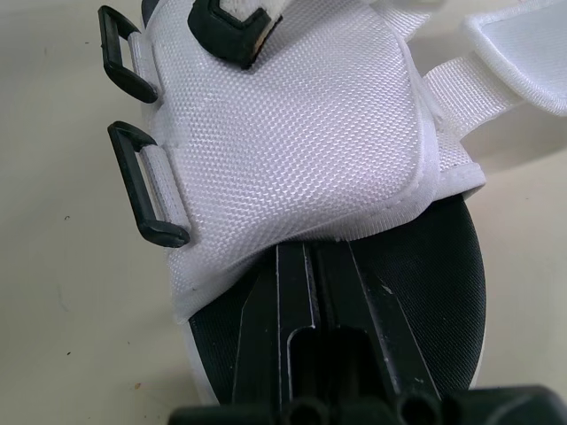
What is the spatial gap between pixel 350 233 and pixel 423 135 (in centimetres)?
2.9

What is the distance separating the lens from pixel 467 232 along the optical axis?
3.89 inches

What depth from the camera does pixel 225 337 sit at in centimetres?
8.8

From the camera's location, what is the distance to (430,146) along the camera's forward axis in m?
0.08

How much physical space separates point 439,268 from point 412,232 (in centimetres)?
1.2

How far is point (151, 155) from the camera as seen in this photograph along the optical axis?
0.289 feet

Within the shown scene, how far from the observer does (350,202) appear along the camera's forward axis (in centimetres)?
7.7

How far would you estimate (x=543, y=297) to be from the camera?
0.362 feet

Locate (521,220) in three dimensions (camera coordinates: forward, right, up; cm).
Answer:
(12.2, 8.5, -0.2)

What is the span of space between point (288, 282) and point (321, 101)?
4.6 centimetres

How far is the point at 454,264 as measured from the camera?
3.74 inches

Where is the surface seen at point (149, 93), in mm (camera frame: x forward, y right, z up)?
(102, -41, 37)

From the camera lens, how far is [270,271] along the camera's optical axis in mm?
76

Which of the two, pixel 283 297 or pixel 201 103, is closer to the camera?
pixel 283 297

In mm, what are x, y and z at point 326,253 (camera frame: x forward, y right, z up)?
(75, 9, -8)

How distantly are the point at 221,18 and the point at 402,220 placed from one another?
69 mm

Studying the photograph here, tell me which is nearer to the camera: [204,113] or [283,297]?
[283,297]

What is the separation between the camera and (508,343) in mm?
105

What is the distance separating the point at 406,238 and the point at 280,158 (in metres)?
0.04

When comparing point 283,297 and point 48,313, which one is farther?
point 48,313

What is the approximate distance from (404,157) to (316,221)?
26mm
